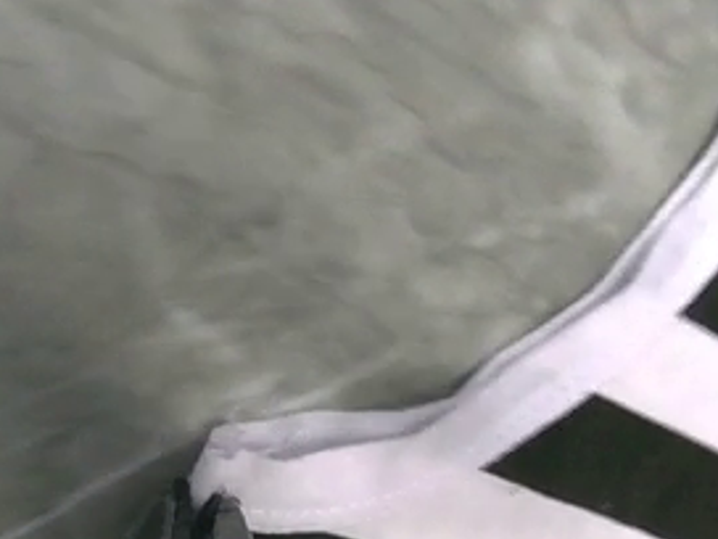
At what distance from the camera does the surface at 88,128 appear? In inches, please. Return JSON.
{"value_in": 5}

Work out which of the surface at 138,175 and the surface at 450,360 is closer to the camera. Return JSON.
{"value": "surface at 138,175"}

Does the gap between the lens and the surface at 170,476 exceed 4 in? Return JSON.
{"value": true}

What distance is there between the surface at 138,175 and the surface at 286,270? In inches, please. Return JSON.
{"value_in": 1}

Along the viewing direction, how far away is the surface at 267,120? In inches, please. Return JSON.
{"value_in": 6}

